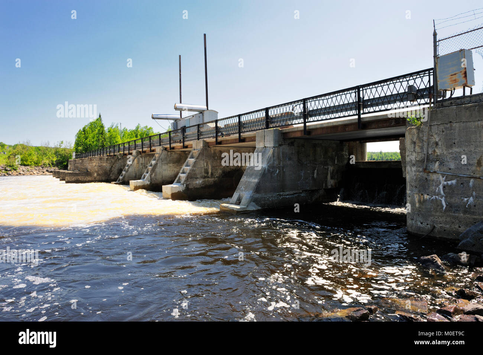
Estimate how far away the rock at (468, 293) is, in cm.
484.0
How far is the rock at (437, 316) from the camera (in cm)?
410.5
